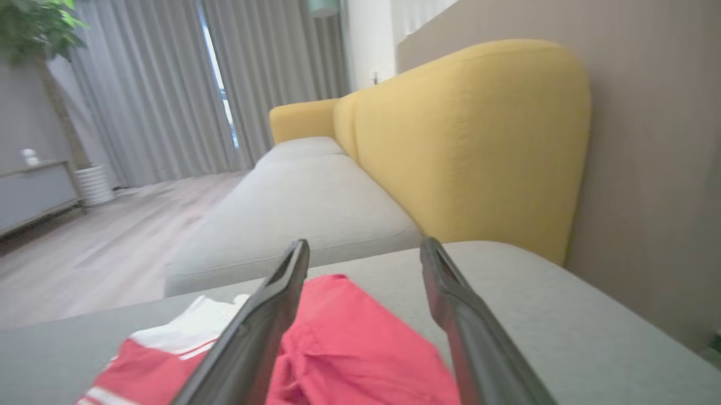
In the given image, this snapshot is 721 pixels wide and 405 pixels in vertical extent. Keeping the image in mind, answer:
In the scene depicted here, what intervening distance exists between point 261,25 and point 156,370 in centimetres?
366.8

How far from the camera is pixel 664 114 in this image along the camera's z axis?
416 millimetres

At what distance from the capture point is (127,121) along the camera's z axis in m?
3.03

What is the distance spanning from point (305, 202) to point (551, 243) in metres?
0.59

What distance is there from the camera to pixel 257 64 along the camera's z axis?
10.079 ft

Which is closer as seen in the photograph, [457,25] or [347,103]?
[457,25]

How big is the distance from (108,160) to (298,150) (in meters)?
2.89

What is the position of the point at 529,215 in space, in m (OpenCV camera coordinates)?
(0.341, -0.020, 0.558)

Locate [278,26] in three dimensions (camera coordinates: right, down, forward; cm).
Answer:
(-89.8, -217.1, 297.4)

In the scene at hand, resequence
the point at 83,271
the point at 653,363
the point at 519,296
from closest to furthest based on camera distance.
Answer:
the point at 653,363, the point at 519,296, the point at 83,271

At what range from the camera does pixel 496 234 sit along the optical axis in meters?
0.56

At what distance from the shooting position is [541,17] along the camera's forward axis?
0.61 m

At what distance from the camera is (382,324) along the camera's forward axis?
0.26 metres

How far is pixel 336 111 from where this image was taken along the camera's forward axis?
7.301 ft

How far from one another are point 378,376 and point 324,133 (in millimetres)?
2619

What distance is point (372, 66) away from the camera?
6.931 feet

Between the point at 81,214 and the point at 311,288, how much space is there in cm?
323.5

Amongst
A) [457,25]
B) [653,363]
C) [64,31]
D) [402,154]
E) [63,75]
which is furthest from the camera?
[63,75]

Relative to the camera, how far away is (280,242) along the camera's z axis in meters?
0.57

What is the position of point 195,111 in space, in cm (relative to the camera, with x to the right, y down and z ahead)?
(-189.1, -130.6, 313.5)

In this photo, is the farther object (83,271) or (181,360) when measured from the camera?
(83,271)

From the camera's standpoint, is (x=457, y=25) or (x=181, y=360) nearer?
(x=181, y=360)

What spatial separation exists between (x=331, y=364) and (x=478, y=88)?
1.585ft
